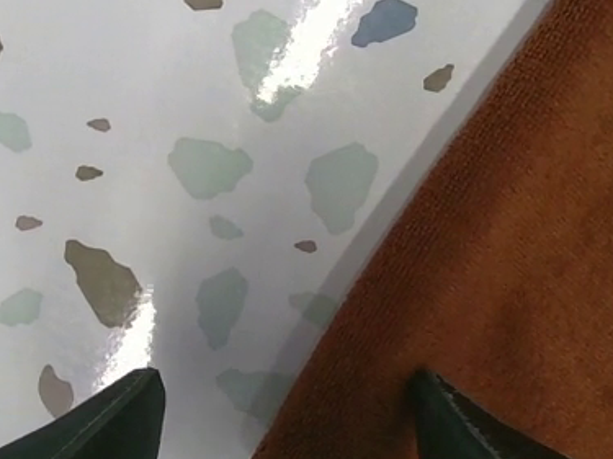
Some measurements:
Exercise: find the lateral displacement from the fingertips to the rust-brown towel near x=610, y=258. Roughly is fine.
Right by 8 cm
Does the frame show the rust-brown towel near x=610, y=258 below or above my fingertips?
Above
